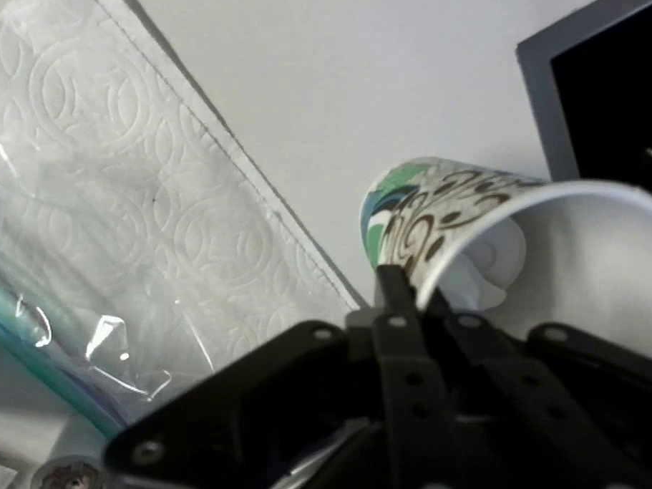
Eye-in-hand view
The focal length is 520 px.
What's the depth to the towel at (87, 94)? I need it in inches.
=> 10.5 in
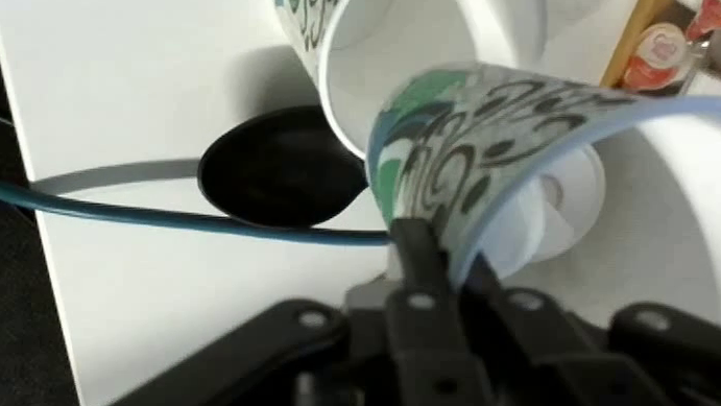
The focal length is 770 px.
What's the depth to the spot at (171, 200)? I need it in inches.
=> 15.3 in
